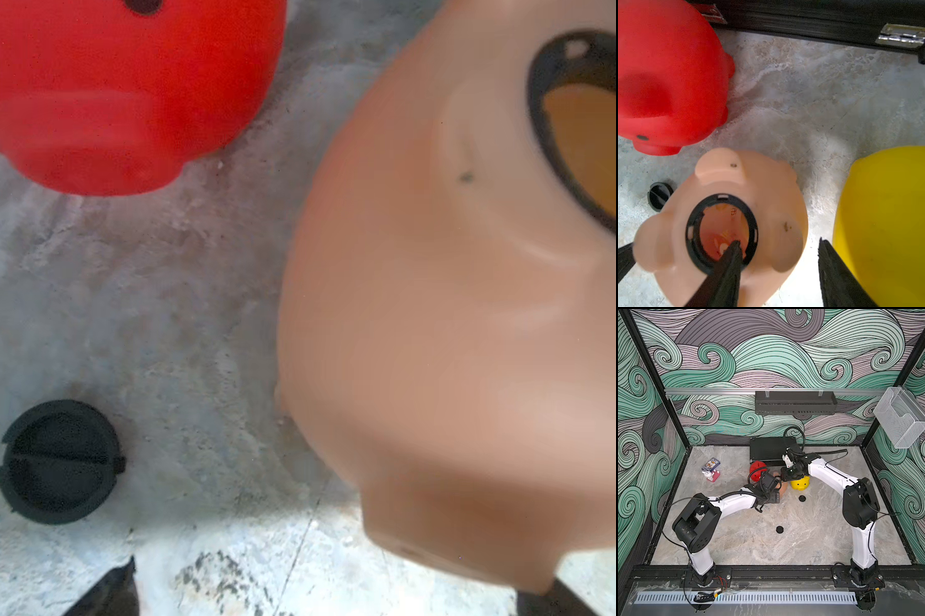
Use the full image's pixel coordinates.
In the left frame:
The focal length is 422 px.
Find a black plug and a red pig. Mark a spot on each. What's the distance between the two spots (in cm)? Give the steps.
Black plug: at (61, 461), depth ≈ 13.2 cm
Red pig: at (58, 56), depth ≈ 7.7 cm
Difference across the image ≈ 9.0 cm
Depth difference = 13.2 - 7.7 = 5.5 cm
Straight-line distance = √(difference across the image² + depth difference²) = √(9.0² + 5.5²) = 10.5 cm
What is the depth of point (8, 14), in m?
0.070
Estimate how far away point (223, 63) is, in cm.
9.1
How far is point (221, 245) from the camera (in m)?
0.152
